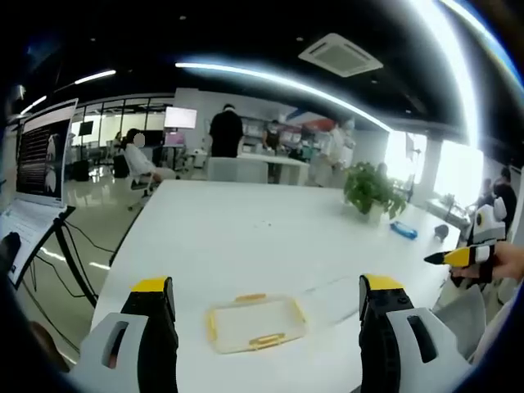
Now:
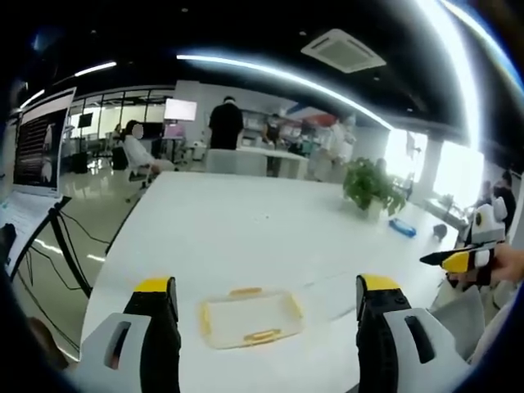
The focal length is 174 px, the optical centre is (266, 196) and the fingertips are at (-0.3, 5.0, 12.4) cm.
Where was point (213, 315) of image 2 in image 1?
[219, 321]
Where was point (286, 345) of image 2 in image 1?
[290, 348]
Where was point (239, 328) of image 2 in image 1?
[244, 333]
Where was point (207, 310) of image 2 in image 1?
[213, 317]
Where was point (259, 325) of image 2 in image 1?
[263, 330]
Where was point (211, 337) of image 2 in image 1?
[217, 342]
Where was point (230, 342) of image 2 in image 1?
[236, 347]
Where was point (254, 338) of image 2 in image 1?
[259, 342]
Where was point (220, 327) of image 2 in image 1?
[226, 333]
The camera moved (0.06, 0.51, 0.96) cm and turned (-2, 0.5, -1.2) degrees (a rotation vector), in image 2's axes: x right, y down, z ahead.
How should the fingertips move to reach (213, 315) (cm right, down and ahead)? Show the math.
In image 1: (219, 321)
Lens distortion: too large to triangulate
Estimated depth ≈ 24.1 cm
Right of the camera ≈ -9.4 cm
Down from the camera ≈ 20.8 cm
From the fingertips = (right, down, depth) − fingertips = (-9.4, 20.8, 24.1) − (-0.3, 5.0, 12.4) = (-9.1, 15.8, 11.7) cm
If I closed now, would that point be between the fingertips? no
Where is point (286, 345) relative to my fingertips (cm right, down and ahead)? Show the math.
In image 1: (290, 348)
Lens distortion: too large to triangulate
Estimated depth ≈ 20.6 cm
Right of the camera ≈ 3.3 cm
Down from the camera ≈ 24.5 cm
From the fingertips = (right, down, depth) − fingertips = (3.3, 24.5, 20.6) − (-0.3, 5.0, 12.4) = (3.6, 19.5, 8.2) cm
If I closed now, would that point be between the fingertips? no
